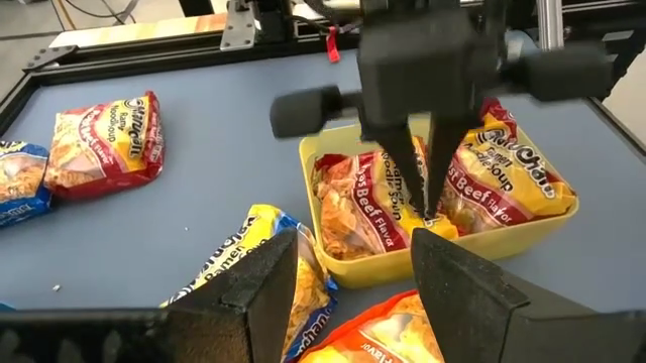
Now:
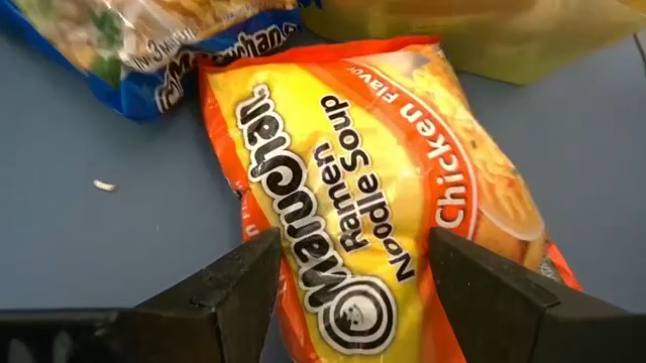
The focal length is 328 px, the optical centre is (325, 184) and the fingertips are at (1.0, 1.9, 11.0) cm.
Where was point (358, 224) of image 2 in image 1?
out of view
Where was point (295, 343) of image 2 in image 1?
out of view
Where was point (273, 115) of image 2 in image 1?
out of view
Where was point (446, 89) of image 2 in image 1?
[422, 342]
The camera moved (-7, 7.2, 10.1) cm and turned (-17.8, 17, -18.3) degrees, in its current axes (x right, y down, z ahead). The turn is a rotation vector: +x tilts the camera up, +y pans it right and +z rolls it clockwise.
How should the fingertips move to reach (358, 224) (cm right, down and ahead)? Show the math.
Same point in image 1: out of view, so can't triangulate
Depth by eye ≈ 9.5 cm
Right of the camera = (x - centre x) · depth / focal length = (358 - 325) · 9.5 / 328 = 1.0 cm
Down from the camera = (y - centre y) · depth / focal length = (224 - 184) · 9.5 / 328 = 1.2 cm
From the fingertips = (right, down, depth) - fingertips = (1.0, 1.2, 9.5) - (1.0, 1.9, 11.0) = (0.0, -0.7, -1.5) cm
Between the fingers? maybe
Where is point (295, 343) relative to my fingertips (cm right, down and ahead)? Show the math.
Same point in image 1: out of view, so can't triangulate
Depth by eye ≈ 9.5 cm
Right of the camera = (x - centre x) · depth / focal length = (295 - 325) · 9.5 / 328 = -0.9 cm
Down from the camera = (y - centre y) · depth / focal length = (343 - 184) · 9.5 / 328 = 4.6 cm
From the fingertips = (right, down, depth) - fingertips = (-0.9, 4.6, 9.5) - (1.0, 1.9, 11.0) = (-1.9, 2.7, -1.5) cm
Between the fingers? no
